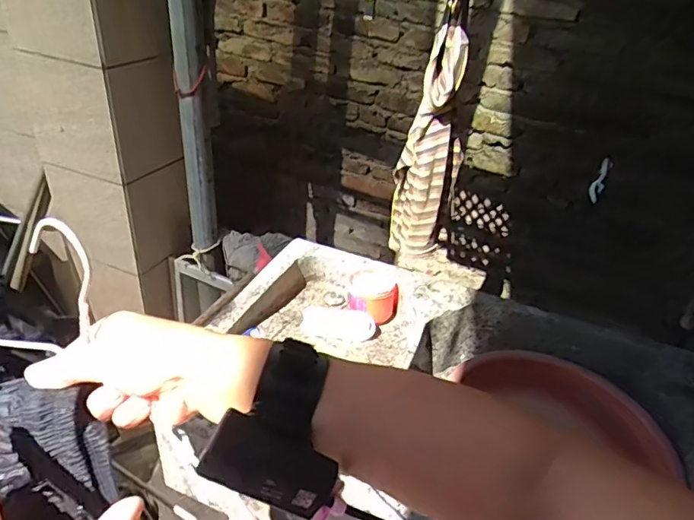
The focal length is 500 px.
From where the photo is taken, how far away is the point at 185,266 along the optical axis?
1649 mm

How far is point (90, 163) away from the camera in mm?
1412

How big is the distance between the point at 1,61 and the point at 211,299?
37.93 inches

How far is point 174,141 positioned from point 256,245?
1.233 feet

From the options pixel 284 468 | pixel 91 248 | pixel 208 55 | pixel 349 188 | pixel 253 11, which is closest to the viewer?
pixel 284 468

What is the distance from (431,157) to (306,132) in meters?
1.006

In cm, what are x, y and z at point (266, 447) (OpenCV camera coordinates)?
(-4.3, 10.1, 26.7)

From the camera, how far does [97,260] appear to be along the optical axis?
160.0 centimetres

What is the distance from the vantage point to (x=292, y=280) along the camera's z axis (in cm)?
115.0

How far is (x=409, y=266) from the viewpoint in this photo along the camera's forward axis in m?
2.056

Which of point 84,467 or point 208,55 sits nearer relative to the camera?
point 84,467

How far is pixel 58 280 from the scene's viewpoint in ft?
6.450

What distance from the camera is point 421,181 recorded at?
105.5 cm

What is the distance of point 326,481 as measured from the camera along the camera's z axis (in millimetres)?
270

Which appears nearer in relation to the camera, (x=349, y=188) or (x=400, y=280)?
(x=400, y=280)

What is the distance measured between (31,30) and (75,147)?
304 millimetres

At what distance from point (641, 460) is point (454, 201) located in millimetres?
1112

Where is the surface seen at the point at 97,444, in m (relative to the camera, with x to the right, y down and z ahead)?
(-0.154, 0.114, 0.307)

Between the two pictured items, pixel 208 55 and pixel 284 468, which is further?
pixel 208 55

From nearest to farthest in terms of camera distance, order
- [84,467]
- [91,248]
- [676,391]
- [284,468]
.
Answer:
1. [284,468]
2. [84,467]
3. [676,391]
4. [91,248]

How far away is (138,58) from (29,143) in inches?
26.40

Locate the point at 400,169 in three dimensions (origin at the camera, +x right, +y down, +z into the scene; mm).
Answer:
(122, -207, 1136)

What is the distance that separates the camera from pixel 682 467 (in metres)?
0.878
